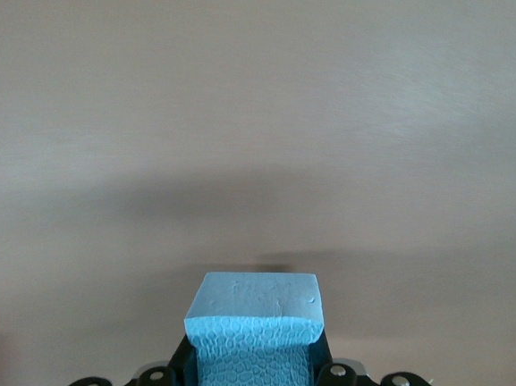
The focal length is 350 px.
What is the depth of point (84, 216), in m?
0.224
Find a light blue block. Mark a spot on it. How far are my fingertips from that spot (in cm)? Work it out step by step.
Where the fingertips would meet: pixel (255, 341), depth ≈ 16.4 cm
Light blue block: pixel (253, 323), depth ≈ 13.8 cm
Forward = object depth − fingertip depth = 13.8 − 16.4 = -2.6 cm
Right of the fingertips ≈ 0.1 cm
Down from the fingertips ≈ -1.7 cm
Straight-line distance = √(forward² + right² + down²) = √((-2.6)² + 0.1² + (-1.7)²) = 3.1 cm
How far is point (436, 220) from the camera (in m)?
0.217
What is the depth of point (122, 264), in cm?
22.9
